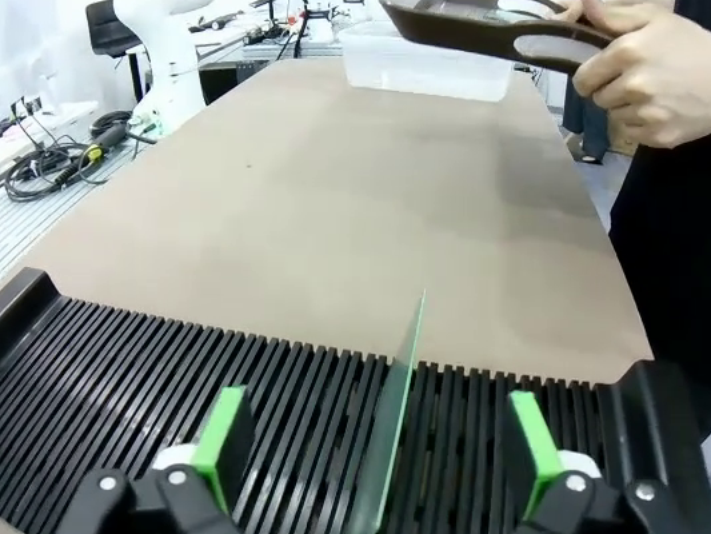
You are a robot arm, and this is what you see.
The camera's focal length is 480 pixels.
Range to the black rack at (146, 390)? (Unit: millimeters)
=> 267 mm or so.
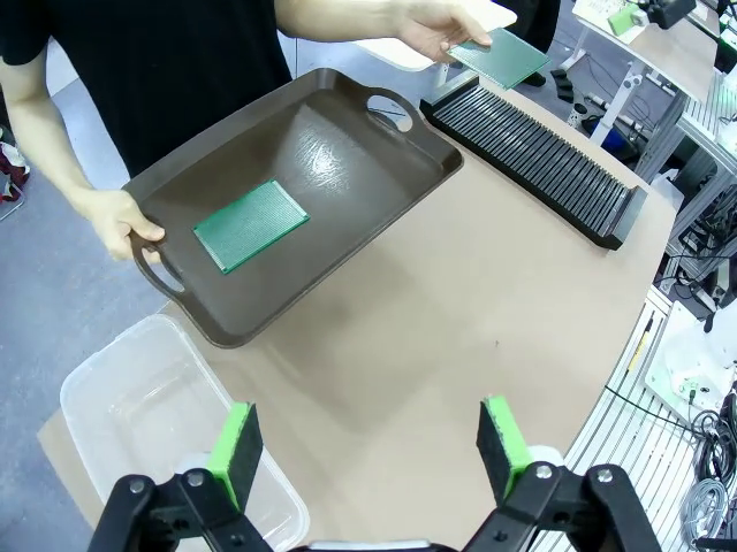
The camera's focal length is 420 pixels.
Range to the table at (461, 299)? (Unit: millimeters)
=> 624 mm or so.
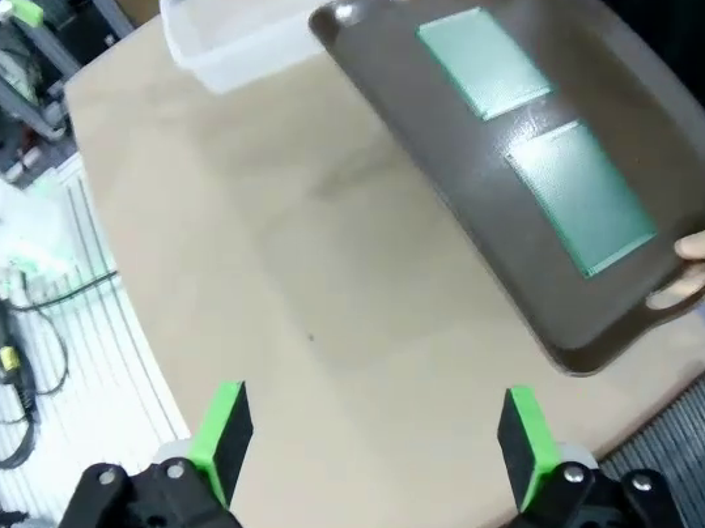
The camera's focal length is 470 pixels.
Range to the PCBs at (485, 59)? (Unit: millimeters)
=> 387 mm or so.
